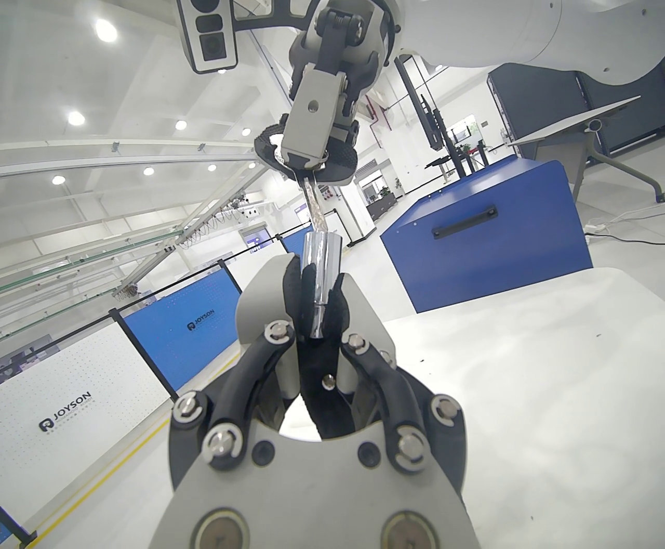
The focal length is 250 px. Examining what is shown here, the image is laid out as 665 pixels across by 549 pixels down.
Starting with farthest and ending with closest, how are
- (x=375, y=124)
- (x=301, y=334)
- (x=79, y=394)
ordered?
(x=375, y=124)
(x=79, y=394)
(x=301, y=334)

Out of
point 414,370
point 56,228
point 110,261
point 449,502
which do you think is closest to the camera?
point 449,502

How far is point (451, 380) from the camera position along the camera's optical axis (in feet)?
1.265

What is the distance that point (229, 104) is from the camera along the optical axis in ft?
15.312

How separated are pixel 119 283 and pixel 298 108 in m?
6.576

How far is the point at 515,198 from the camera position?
50.9 cm

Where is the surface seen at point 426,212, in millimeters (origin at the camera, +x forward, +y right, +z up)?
(659, 289, 179)

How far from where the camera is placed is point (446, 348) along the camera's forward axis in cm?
46.4

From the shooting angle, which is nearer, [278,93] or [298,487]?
[298,487]

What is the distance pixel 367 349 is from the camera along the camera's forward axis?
8.7 cm

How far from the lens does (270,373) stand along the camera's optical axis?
8.1 cm

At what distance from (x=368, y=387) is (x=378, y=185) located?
809.0 cm

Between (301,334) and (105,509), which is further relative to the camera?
(105,509)

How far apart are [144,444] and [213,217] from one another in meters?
5.231

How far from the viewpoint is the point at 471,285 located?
0.614 meters

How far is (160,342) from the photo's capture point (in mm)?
3059

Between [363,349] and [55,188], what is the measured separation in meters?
5.702

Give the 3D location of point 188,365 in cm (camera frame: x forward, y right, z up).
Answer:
(316.7, -168.2, -111.8)

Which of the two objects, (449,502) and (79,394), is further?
(79,394)

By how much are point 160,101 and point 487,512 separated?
17.479ft

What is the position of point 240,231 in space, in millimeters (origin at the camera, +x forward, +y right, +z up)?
(6714, -2112, 1303)

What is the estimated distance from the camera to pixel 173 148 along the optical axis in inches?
180.06

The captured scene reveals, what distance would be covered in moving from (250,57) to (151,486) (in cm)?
578.3
